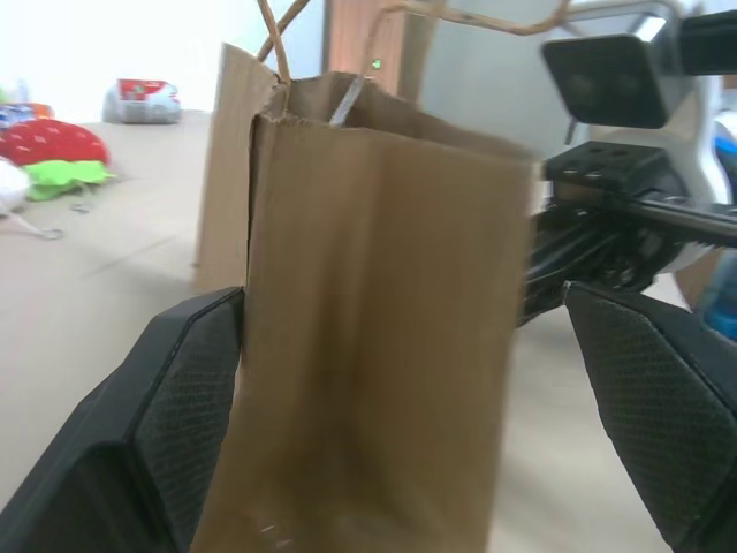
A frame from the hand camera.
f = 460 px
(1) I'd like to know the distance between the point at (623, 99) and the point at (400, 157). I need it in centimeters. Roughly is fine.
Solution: The straight-line distance between the point at (623, 99) and the point at (400, 157) is 11 centimeters.
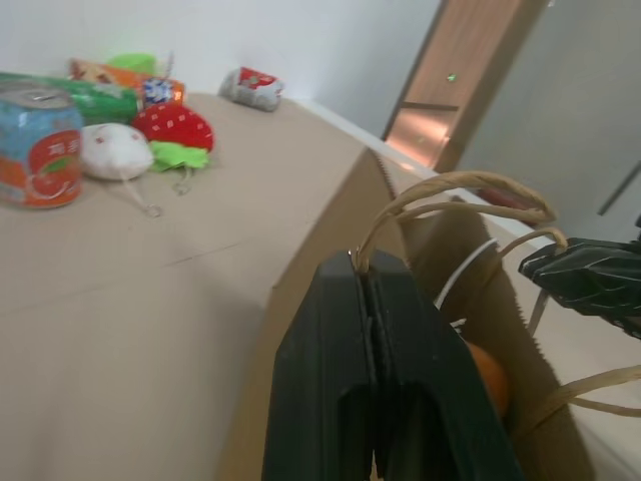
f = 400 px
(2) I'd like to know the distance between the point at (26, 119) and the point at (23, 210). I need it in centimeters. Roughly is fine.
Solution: The straight-line distance between the point at (26, 119) and the point at (23, 210) is 7 centimeters.
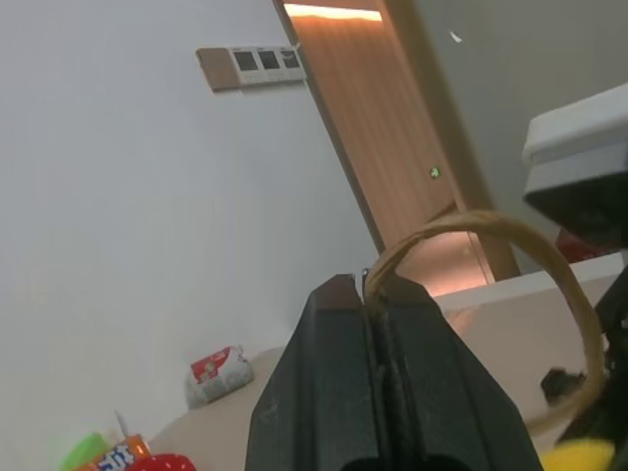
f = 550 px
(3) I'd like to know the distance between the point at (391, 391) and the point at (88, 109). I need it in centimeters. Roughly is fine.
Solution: The straight-line distance between the point at (391, 391) and the point at (88, 109) is 87 centimeters.
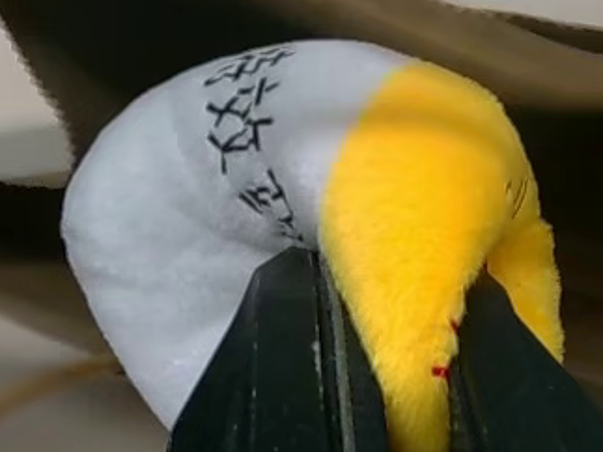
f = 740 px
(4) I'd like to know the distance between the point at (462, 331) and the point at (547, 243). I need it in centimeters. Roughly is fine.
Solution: The straight-line distance between the point at (462, 331) and the point at (547, 243) is 4 centimeters.
